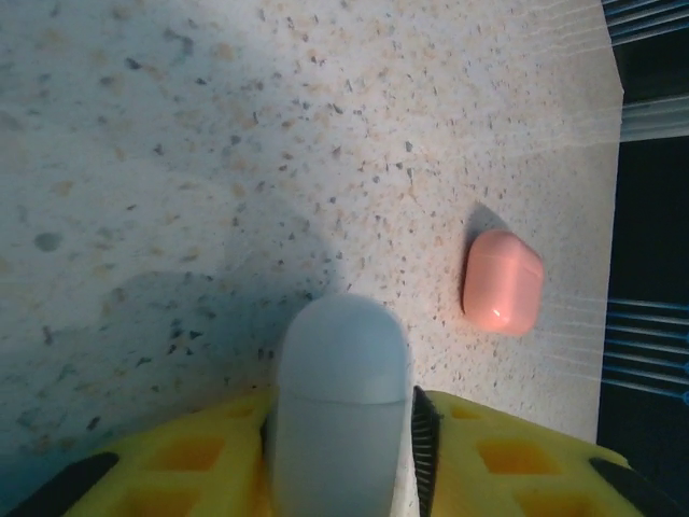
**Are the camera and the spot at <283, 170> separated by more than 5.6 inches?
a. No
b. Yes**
a

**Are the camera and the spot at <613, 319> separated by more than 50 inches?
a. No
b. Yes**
a

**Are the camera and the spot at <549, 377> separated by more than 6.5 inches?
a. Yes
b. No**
a

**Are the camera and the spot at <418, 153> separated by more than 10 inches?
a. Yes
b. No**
b

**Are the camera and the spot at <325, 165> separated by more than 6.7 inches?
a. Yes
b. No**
b

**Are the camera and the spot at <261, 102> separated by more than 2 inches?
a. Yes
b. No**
a

